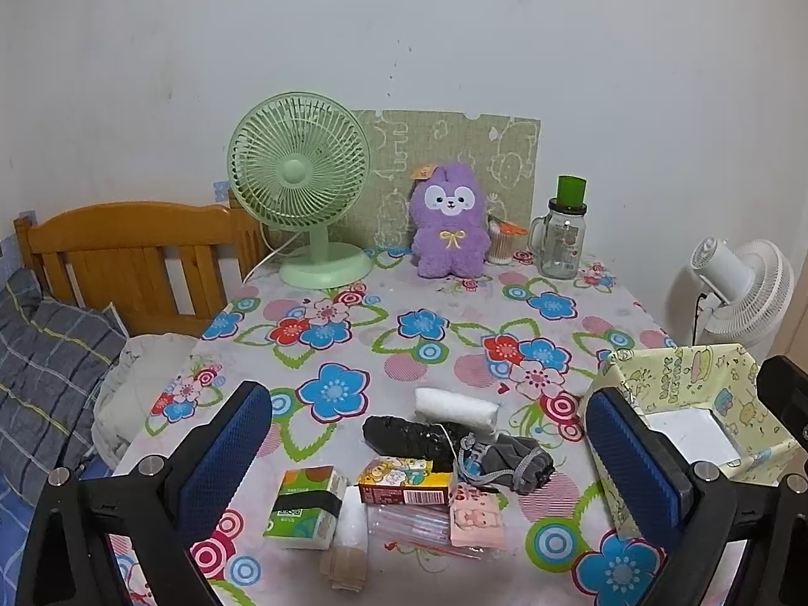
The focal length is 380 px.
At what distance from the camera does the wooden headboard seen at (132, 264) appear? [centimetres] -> 75.1 cm
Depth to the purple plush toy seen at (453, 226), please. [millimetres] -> 664 mm
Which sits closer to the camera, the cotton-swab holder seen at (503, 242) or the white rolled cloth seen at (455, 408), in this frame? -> The white rolled cloth
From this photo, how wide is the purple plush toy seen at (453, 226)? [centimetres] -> 13.7 cm
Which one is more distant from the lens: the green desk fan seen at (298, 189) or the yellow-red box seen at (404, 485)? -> The green desk fan
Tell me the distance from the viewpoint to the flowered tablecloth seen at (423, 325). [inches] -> 21.5 in
